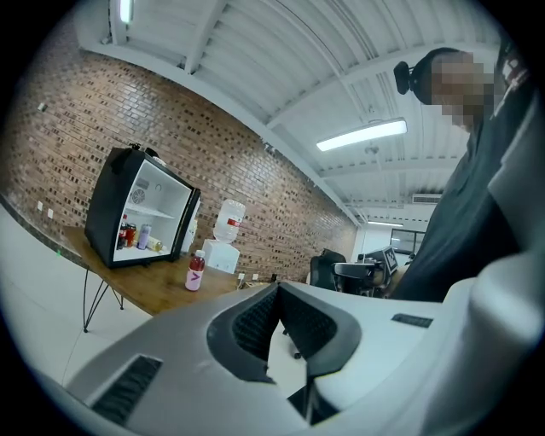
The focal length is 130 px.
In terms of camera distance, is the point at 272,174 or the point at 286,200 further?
the point at 286,200

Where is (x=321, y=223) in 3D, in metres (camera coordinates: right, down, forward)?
(1.163, 0.124, 2.969)

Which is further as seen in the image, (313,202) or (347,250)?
(347,250)

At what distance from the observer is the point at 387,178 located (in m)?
2.116

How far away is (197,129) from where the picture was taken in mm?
1252

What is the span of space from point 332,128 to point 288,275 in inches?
107.46

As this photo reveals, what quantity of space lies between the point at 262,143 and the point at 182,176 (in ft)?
3.996

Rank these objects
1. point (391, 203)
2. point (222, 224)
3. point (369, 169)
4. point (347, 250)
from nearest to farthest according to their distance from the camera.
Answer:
point (222, 224)
point (369, 169)
point (391, 203)
point (347, 250)

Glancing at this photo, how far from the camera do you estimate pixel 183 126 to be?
45.21 inches

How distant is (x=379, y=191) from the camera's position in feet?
8.827

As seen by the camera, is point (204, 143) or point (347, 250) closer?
point (204, 143)

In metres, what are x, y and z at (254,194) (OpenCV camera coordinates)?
(-0.259, -0.346, 1.836)

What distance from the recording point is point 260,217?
1.936 meters

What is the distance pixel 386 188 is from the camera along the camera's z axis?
7.795 ft

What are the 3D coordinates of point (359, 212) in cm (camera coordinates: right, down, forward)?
(296.6, -17.0, 389.8)

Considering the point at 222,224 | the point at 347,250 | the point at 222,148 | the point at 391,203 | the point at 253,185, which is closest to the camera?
the point at 222,224

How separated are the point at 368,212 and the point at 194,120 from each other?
5.282 meters

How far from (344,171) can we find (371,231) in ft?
10.887

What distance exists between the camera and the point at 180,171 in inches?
48.20

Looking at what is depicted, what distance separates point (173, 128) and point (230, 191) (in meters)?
1.045

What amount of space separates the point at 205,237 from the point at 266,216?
0.932 metres

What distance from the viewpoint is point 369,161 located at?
77.55 inches

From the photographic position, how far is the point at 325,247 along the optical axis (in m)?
3.232
